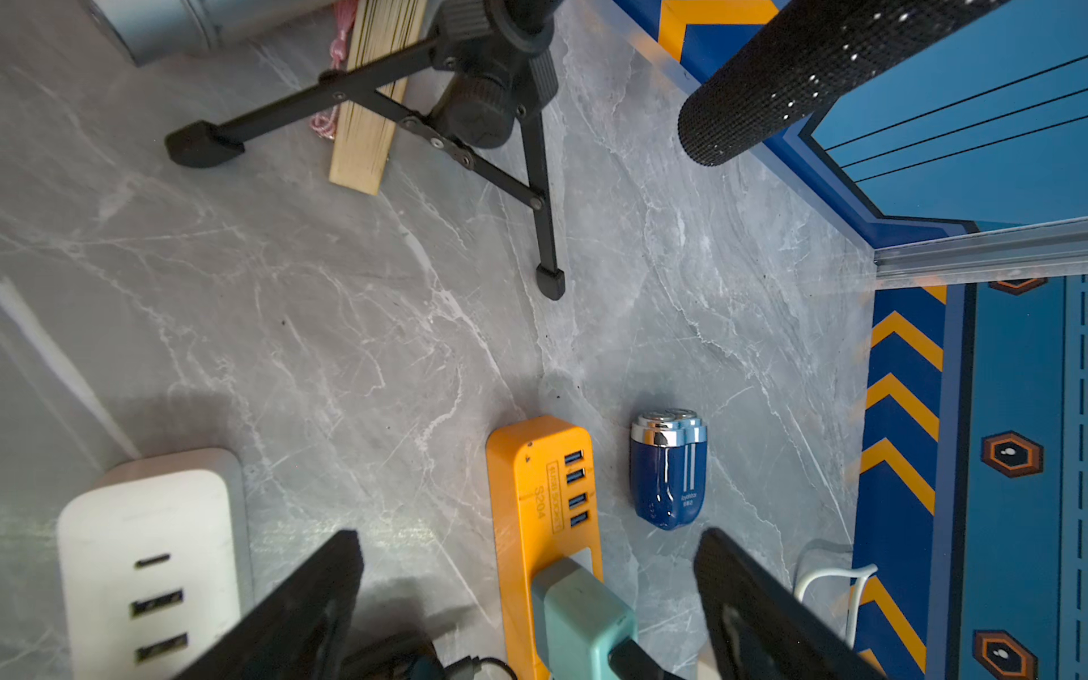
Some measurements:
**Question:** Please compare the blue shaver at [668, 471] and the tripod at [530, 176] and say which is nearer to the camera.
**Answer:** The tripod is closer to the camera.

**Question:** Test: the blue shaver at [668, 471] width greater than 2 cm?
**Answer:** Yep.

**Question:** Distance of the blue shaver at [668, 471] relative to the tripod at [530, 176] in centimeters?
**Answer:** About 18.6 cm apart.

